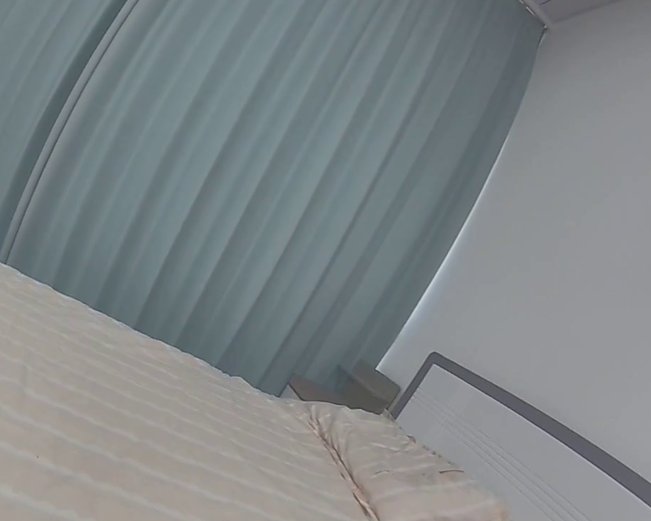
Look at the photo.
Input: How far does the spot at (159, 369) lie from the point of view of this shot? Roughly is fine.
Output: In this image, the depth of the spot at (159, 369) is roughly 88 cm.
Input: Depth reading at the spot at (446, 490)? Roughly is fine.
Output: The camera is separated from the spot at (446, 490) by 86 cm.
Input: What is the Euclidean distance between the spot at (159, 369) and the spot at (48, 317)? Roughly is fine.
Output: Between the spot at (159, 369) and the spot at (48, 317), the distance is 33 cm.
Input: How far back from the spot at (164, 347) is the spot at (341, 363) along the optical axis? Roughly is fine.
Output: The spot at (341, 363) is farther from the camera than the spot at (164, 347) by 70 cm.
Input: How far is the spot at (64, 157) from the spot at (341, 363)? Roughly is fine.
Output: The estimated distance from the spot at (341, 363) to the spot at (64, 157) is 152 cm.
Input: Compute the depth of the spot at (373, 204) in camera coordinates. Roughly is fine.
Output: The distance from the camera to the spot at (373, 204) comes out to 171 cm.
